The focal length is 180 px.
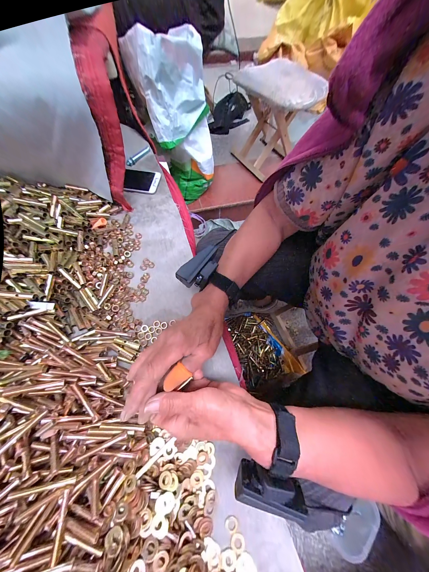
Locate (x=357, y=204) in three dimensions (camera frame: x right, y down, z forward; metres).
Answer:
(0.173, -0.099, 0.222)

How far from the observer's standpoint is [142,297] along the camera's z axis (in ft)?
1.13

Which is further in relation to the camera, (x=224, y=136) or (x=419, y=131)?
(x=224, y=136)

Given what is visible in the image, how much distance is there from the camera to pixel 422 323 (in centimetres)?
18.4

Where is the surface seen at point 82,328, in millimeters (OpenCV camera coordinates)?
(-223, 71, 310)

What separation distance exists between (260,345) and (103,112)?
28.72 inches

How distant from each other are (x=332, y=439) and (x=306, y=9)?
2.72 meters

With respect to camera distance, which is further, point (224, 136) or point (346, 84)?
point (224, 136)

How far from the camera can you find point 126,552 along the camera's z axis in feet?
0.65

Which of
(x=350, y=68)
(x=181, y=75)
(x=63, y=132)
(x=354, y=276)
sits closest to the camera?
(x=350, y=68)

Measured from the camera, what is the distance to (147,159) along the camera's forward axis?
1.590 ft

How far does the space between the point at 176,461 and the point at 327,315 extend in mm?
302

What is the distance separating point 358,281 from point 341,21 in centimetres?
200.6

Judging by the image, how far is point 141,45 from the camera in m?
0.44

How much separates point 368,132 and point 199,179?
0.71 meters

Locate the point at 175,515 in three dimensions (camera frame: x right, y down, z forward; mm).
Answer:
(-46, 273, 219)

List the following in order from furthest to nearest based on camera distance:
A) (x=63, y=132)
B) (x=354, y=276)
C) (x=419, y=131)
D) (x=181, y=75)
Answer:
1. (x=181, y=75)
2. (x=63, y=132)
3. (x=354, y=276)
4. (x=419, y=131)

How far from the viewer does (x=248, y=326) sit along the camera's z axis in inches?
28.96

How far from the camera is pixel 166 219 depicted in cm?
41.2

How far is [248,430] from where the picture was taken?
0.19 metres

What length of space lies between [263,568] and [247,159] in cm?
132.9

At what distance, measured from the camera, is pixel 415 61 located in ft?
0.44

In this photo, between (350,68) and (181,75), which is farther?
(181,75)
